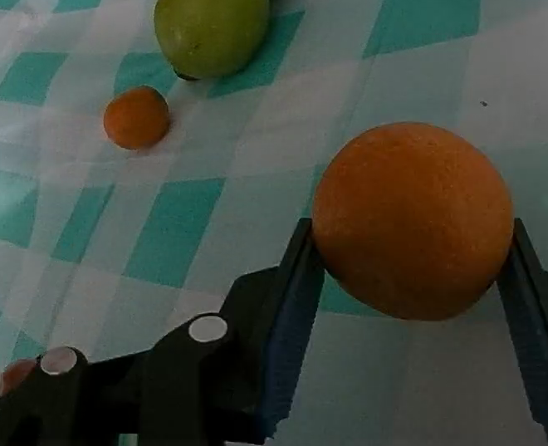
Q1. Looking at this photo, would you say point (291, 94) is nearer to the camera than point (233, 377)?
A1. No.

Q2. Range to point (81, 25) (centimeters)?
A2. 40.2

Q3. Where along the depth axis is point (178, 338), counting from the camera (centimeters)?
A3. 8.7

Q4. How far is point (377, 116) from me, looking through this camera (centimeters)?
A4. 18.8

Q5. Point (498, 305) is how far from the camera (centimeters)?
A5. 12.2

Q6. what is distance of point (108, 326) to the camera
Report lengths in centimeters.
A6. 24.5

Q7. What is the true 3D distance from point (377, 116) to point (233, 377) (centimeters)?
A7. 13.3

